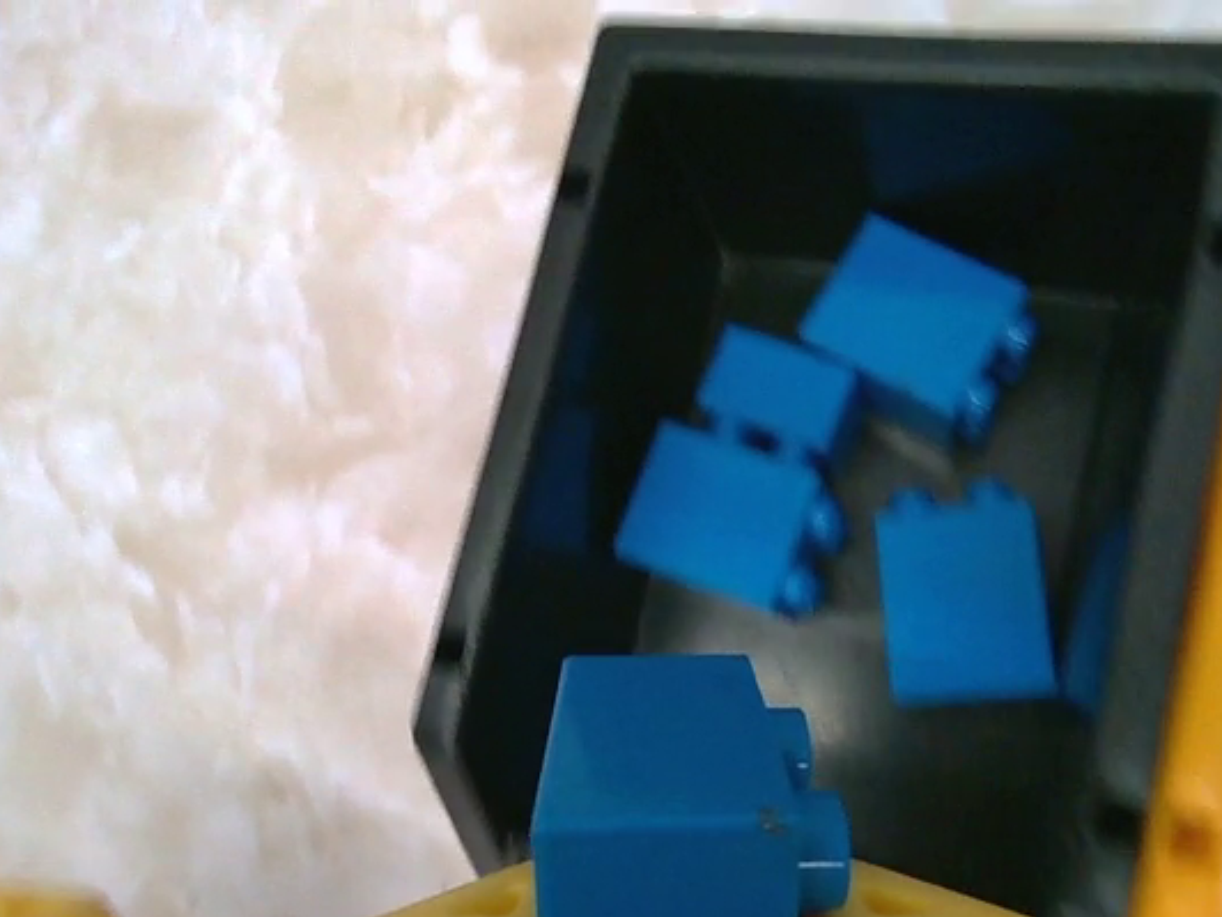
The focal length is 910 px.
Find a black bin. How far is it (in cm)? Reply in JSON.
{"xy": [1096, 171], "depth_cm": 16.8}
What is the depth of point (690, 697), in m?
0.08
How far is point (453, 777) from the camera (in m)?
0.17
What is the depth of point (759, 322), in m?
0.24
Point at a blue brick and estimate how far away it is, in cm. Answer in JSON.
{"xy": [683, 837], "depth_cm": 6.3}
